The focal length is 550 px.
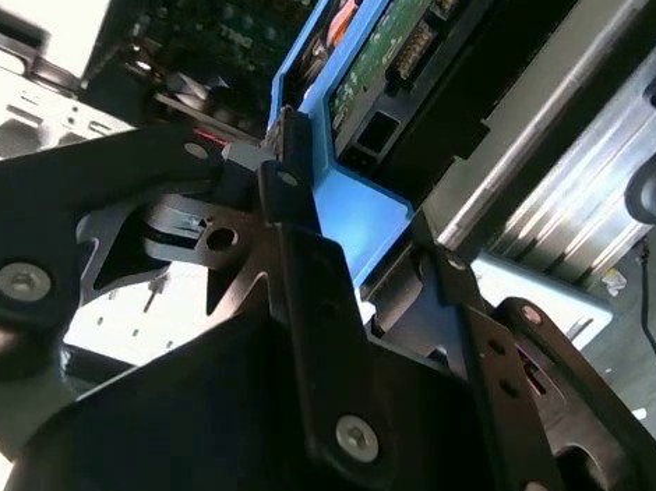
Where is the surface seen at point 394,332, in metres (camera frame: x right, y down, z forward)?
(0.015, 0.020, 0.127)

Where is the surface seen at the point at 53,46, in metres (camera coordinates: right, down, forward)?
(-0.143, -0.103, 0.274)

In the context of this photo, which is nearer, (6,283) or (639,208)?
(6,283)

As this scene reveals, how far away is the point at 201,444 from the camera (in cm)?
6.3

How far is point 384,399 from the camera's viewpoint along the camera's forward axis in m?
0.075

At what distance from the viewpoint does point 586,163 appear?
0.522 metres

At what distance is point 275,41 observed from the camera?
1.366ft

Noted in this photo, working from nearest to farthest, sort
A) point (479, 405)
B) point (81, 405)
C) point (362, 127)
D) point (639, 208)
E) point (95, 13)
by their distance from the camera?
1. point (81, 405)
2. point (479, 405)
3. point (362, 127)
4. point (95, 13)
5. point (639, 208)

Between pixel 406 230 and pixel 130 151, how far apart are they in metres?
0.069

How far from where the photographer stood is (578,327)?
0.604 metres

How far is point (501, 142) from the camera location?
338 mm

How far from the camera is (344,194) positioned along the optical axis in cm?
12.7

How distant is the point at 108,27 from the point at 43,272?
0.883 feet

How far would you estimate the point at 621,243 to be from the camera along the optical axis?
0.583 meters

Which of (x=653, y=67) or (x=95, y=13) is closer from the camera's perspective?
(x=95, y=13)

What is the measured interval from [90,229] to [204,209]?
23 millimetres

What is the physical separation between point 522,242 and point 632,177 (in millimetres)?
118

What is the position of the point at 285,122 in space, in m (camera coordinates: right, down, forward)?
(-0.011, -0.033, 0.145)

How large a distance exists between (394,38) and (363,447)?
0.306 feet

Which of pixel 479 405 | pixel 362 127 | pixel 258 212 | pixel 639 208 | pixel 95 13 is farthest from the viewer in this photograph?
pixel 639 208

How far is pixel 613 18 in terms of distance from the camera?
0.926 feet

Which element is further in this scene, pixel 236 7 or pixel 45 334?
pixel 236 7

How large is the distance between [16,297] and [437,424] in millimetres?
60
